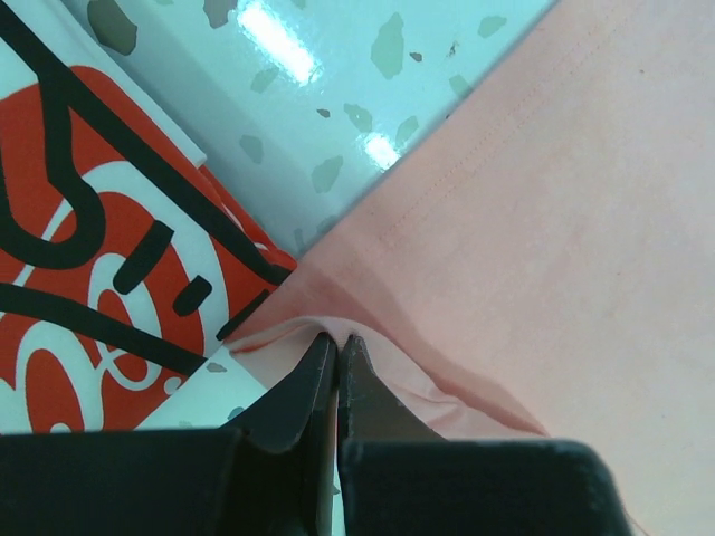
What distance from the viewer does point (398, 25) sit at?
165mm

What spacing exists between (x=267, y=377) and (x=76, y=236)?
4.12 inches

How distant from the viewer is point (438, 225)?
0.624 ft

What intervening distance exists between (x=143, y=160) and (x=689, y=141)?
0.220 metres

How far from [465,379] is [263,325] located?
0.102 meters

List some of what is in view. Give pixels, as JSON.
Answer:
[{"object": "hem", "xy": [336, 341]}]

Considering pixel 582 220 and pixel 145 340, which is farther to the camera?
pixel 582 220

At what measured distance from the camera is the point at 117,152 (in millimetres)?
114

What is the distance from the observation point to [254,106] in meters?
0.167

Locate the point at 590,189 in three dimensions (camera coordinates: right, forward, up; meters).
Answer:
(0.101, 0.193, 0.037)

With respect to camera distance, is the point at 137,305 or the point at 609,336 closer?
the point at 137,305

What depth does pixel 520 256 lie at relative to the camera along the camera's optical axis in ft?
0.655

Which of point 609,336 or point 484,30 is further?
point 609,336

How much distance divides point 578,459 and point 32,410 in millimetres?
138

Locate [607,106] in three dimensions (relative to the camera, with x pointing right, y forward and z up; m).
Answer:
(0.103, 0.183, 0.070)

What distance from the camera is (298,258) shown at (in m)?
0.188

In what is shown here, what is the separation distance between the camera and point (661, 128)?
0.189 m

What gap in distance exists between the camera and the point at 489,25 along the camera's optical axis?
168 mm
